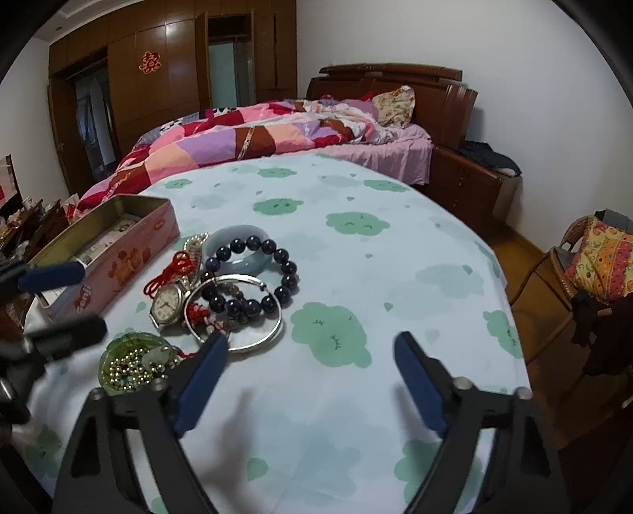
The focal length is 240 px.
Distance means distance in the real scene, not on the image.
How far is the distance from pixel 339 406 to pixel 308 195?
0.887ft

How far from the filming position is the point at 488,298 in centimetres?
16.6

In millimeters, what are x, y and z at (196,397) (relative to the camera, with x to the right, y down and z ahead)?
(-41, 47, 73)

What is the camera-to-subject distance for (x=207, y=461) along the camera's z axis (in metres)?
0.091

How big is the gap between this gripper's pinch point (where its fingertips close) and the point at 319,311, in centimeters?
4.9

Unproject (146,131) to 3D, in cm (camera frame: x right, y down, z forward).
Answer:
(-209.2, -178.7, 221.2)

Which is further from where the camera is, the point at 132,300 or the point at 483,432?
the point at 132,300

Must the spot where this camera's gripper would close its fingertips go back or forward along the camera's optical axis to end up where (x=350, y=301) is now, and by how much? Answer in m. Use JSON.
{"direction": "forward", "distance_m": 0.054}

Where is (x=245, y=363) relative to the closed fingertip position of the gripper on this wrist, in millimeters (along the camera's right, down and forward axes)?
(-42, 25, 16)

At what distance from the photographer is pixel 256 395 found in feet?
0.417

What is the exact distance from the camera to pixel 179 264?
195 mm

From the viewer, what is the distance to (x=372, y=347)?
0.492 feet

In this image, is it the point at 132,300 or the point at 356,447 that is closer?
the point at 356,447

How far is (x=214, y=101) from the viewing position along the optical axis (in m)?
2.925

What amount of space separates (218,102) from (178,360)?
417.3 centimetres

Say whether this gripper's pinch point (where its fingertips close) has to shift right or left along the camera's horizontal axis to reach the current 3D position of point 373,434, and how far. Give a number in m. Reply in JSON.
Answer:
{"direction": "right", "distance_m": 0.034}

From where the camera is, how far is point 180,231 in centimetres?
27.6

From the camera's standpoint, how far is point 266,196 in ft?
1.079

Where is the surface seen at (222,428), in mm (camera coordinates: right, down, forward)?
(-49, 89, 109)

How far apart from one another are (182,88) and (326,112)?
2.296 m

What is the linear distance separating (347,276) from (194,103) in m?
3.411

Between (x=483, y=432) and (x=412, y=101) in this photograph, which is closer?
(x=483, y=432)

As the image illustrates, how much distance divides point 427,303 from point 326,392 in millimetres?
105

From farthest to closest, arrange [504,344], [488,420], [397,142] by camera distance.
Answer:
[397,142], [504,344], [488,420]

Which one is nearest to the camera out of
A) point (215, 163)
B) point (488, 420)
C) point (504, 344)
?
point (488, 420)

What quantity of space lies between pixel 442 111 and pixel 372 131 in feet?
2.029

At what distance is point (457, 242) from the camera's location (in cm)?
22.8
